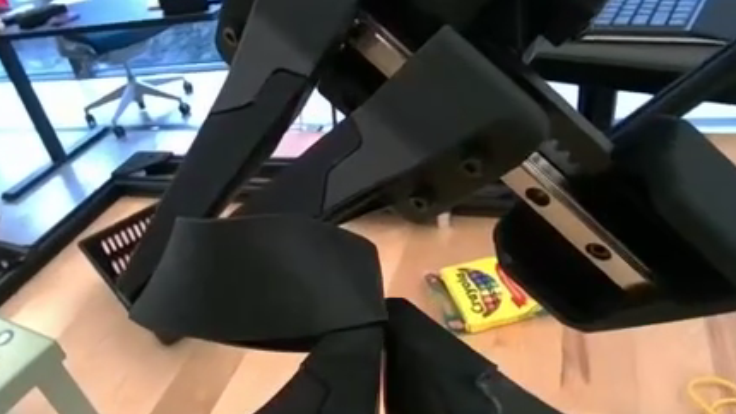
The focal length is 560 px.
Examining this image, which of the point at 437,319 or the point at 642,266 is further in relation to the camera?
the point at 437,319

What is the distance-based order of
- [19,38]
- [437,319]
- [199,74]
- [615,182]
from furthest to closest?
[199,74], [19,38], [437,319], [615,182]

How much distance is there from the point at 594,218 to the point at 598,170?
12 mm

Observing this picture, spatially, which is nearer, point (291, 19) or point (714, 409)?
point (291, 19)

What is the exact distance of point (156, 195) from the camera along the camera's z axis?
2.176 feet

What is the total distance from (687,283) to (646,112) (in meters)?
0.365

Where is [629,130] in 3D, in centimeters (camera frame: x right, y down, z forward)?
(5.9, -1.7, 13.2)

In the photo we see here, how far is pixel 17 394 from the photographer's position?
236mm

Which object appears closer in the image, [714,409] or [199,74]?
[714,409]

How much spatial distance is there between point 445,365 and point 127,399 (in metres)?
0.409

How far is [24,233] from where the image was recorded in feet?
7.472

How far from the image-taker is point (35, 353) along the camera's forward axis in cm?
24.4

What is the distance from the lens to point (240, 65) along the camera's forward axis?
0.107 metres

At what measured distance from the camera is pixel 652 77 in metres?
0.656

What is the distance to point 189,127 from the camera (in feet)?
9.811

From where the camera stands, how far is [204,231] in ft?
0.317

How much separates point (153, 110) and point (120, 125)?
0.219 metres

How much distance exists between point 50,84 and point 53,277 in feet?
11.818

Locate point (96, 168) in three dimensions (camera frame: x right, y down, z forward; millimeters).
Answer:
(-1378, -196, 2711)

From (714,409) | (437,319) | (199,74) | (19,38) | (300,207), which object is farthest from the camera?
(199,74)

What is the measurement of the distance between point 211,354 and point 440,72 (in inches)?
15.35

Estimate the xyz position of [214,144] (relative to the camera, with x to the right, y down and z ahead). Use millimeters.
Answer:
(-29, -12, 104)

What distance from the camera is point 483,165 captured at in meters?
0.124
